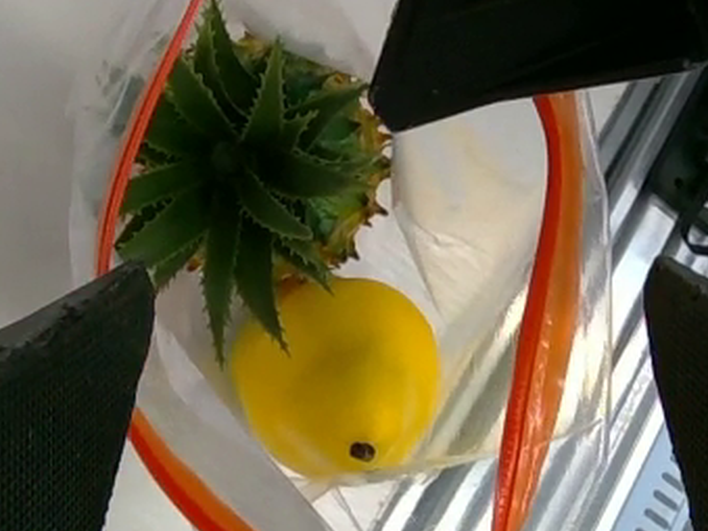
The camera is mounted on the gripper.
Q: What is the Euclidean distance between the point at (11, 151) and the point at (122, 314)?
(A) 0.06 m (B) 0.10 m (C) 0.17 m (D) 0.28 m
A: (D) 0.28 m
Q: which one is more distant the point at (535, 55) or the point at (372, 322)
(A) the point at (535, 55) (B) the point at (372, 322)
A: (B) the point at (372, 322)
Q: How far does the camera sit from the point at (437, 235)?
(A) 0.43 m (B) 0.20 m (C) 0.29 m (D) 0.64 m
A: (A) 0.43 m
Q: Could you tell me how far apart the point at (535, 55) and the point at (644, 423) really are?
(A) 0.34 m (B) 0.19 m
A: (A) 0.34 m
Q: Who's closer to the camera, the point at (11, 151) or the point at (644, 423)?
(A) the point at (11, 151) (B) the point at (644, 423)
A: (A) the point at (11, 151)
